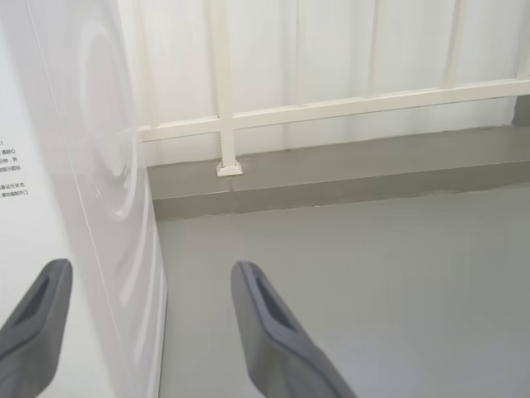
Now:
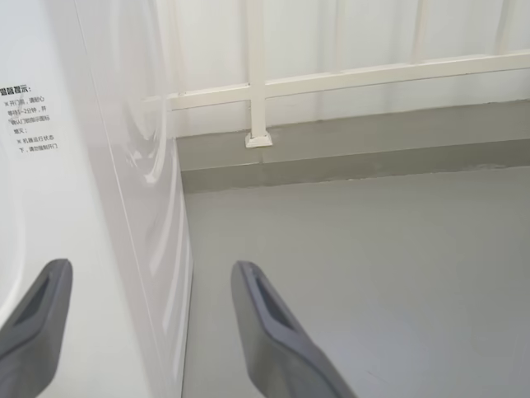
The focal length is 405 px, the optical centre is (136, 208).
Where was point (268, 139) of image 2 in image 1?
[238, 168]
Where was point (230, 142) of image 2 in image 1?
[202, 171]
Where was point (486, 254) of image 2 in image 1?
[442, 275]
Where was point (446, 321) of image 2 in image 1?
[405, 342]
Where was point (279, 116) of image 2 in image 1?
[248, 146]
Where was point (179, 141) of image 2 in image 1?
[151, 170]
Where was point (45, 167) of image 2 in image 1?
[17, 211]
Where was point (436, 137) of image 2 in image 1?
[395, 164]
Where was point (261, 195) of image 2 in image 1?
[232, 222]
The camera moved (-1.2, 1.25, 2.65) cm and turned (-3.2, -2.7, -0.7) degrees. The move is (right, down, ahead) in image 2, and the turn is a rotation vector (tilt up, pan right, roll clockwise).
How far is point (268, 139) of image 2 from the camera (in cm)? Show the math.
Same point in image 1: (238, 168)
Lens distortion: small
Corrected for the turn = (238, 168) rotated by (3.2, 2.7, 0.7) degrees = (260, 146)
Disparity in x = 260 − 268 = -8 px, too small to triangulate
Estimated depth ≈ 104.6 cm
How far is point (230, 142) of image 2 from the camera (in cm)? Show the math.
Same point in image 1: (202, 171)
Lens distortion: small
Corrected for the turn = (202, 171) rotated by (3.2, 2.7, 0.7) degrees = (223, 149)
Disparity in x = 223 − 230 = -7 px, too small to triangulate
Estimated depth ≈ 110.4 cm
